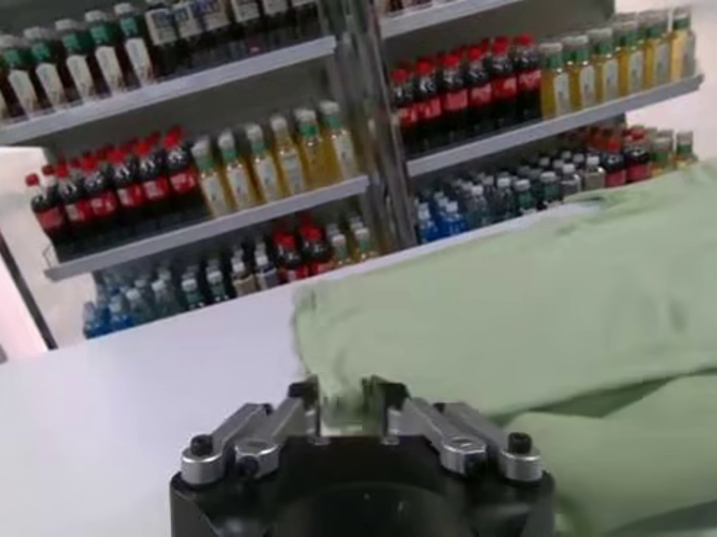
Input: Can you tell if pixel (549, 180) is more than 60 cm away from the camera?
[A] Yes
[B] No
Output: A
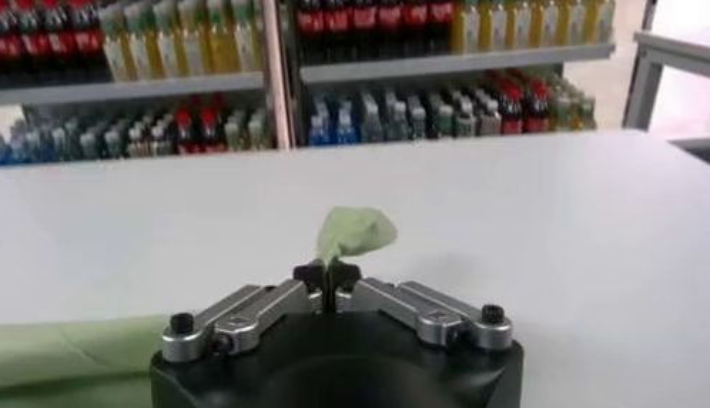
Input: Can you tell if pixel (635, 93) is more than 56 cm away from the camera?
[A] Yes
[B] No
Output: A
